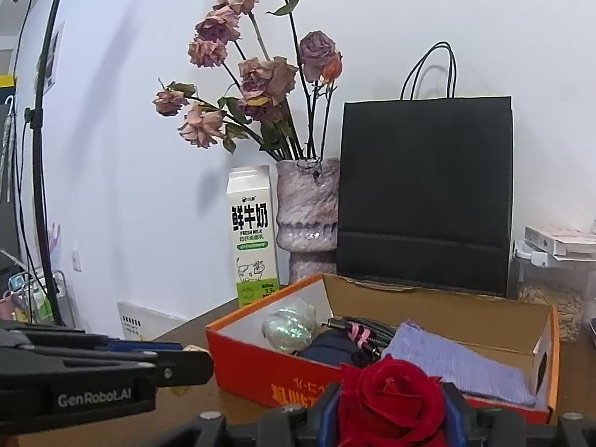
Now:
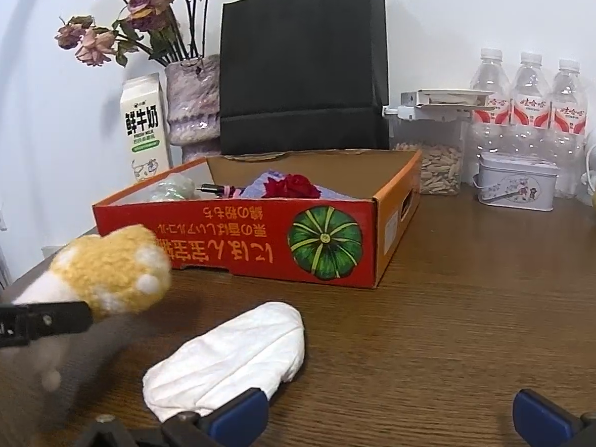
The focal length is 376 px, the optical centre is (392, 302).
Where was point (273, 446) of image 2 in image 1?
out of view
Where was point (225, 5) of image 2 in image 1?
[347, 104]
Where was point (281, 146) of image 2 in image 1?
[403, 274]
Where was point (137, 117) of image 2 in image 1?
[244, 212]
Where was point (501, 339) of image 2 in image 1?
out of view
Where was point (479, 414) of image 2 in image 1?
out of view
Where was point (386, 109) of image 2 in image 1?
[517, 251]
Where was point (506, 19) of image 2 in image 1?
out of view
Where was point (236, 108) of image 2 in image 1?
[356, 224]
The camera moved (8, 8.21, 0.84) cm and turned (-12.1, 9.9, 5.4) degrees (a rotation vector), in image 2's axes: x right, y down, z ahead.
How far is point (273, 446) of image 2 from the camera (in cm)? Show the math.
Same point in image 1: out of view, so can't triangulate
Depth by eye ≈ 16.3 cm
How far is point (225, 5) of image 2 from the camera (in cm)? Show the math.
Same point in image 1: (347, 104)
Lens distortion: too large to triangulate
Depth by eye ≈ 40.2 cm
